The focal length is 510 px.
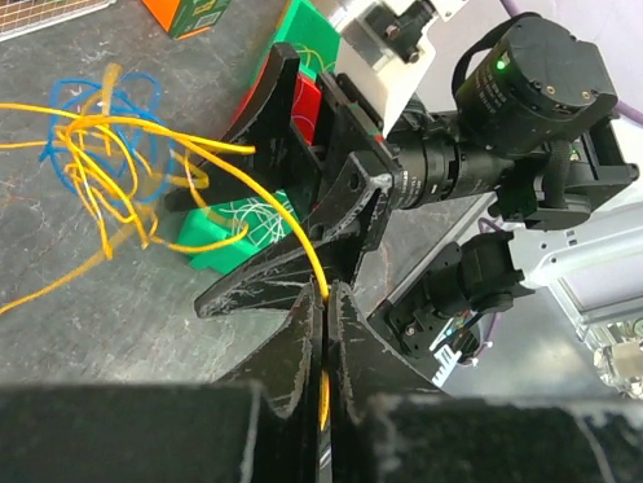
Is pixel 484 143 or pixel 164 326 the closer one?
pixel 484 143

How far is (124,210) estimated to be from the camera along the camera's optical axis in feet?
1.576

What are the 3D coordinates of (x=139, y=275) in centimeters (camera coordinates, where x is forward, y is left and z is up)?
(47.0, 16.7, -3.1)

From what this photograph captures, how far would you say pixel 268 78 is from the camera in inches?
11.42

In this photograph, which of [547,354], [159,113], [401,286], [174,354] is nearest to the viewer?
[174,354]

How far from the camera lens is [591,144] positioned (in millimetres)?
325

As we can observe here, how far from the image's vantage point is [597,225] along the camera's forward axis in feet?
1.622

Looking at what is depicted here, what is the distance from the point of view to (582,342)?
876 mm

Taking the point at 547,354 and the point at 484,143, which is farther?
the point at 547,354

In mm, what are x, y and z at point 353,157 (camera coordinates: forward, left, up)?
(224, -14, 37)

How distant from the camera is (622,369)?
85.7cm

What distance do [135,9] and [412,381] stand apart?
60.9cm

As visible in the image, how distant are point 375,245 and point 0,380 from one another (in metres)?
0.314

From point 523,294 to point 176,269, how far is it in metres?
0.379

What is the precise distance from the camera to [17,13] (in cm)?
46.3

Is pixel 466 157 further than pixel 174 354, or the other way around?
pixel 174 354

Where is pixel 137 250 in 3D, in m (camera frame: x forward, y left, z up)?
(0.476, 0.171, -0.008)

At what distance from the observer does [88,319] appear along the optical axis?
1.416 feet

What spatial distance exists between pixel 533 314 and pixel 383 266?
31.9cm

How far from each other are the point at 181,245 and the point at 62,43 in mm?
236

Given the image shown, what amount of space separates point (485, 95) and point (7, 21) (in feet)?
1.452

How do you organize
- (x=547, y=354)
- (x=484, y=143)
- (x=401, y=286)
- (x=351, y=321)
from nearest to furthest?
(x=351, y=321) < (x=484, y=143) < (x=401, y=286) < (x=547, y=354)

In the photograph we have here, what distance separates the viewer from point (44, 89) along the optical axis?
0.475 meters
